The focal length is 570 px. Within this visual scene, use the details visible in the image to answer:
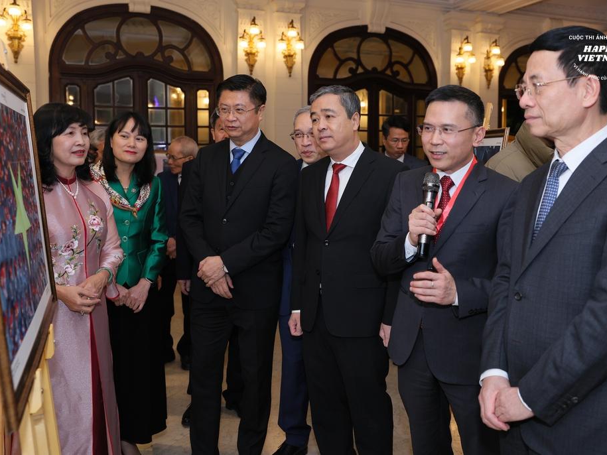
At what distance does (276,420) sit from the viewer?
3.52 meters

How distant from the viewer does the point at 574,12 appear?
987 cm

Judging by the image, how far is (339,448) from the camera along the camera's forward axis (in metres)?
2.59

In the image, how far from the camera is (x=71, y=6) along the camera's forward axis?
24.5 feet

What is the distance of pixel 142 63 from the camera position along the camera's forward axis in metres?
7.99

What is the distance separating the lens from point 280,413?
10.1 ft

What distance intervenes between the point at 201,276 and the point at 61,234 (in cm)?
69

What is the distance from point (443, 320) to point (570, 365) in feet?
2.14

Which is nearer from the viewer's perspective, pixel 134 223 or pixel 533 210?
pixel 533 210

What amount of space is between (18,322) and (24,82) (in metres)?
6.97

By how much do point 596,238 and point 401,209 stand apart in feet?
2.78

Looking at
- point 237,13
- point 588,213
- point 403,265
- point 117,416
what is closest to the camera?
point 588,213

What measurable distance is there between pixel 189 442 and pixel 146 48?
6313 millimetres

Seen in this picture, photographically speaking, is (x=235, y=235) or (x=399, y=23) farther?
(x=399, y=23)

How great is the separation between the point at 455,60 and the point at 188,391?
7407 millimetres

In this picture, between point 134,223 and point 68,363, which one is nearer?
point 68,363

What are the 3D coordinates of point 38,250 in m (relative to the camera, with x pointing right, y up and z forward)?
(-0.65, -0.06, 1.40)

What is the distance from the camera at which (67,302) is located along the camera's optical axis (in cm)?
223

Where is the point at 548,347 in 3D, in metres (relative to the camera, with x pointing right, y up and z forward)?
(0.64, -0.31, 1.46)

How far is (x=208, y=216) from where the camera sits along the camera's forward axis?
282 centimetres

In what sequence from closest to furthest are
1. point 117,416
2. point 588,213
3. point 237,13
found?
point 588,213
point 117,416
point 237,13

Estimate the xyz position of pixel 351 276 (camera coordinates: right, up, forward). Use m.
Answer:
(0.20, -0.20, 2.39)

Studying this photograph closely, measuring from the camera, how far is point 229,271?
2.66 metres
